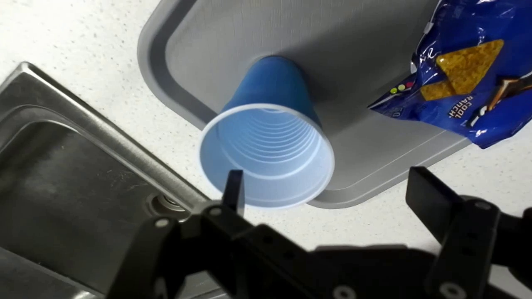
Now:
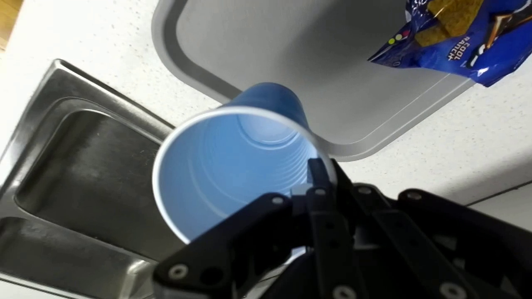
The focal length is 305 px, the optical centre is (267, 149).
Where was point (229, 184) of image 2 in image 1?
hidden
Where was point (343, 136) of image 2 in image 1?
[330, 181]
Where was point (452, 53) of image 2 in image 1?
[453, 110]
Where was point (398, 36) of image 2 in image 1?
[401, 86]
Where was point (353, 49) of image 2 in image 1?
[351, 93]
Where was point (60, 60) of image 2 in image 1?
[28, 64]
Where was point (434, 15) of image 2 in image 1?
[443, 71]
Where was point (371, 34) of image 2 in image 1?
[371, 80]
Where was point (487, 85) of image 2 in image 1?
[483, 147]
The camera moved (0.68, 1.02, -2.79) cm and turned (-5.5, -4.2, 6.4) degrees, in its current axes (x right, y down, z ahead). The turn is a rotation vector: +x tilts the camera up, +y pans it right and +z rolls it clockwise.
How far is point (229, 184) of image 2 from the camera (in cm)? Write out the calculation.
Same point in image 1: hidden, so can't triangulate
Estimated depth ≈ 20.7 cm
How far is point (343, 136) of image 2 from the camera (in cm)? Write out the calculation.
Same point in image 1: (330, 181)
Lens distortion: small
Without the rotation = (330, 181) rotated by (5.5, 4.2, -6.4) degrees = (355, 143)
Shift in x = 355 - 343 = 12 px
Pixels from centre = 355 - 267 = 88 px
Depth = (focal length · move right - pixels from centre · move ahead) / shift = (305 · 0.68 - 88 · (-2.79)) / 12 = (207.4 - (-245.52)) / 12 = 452.92 / 12 = 37.7 cm
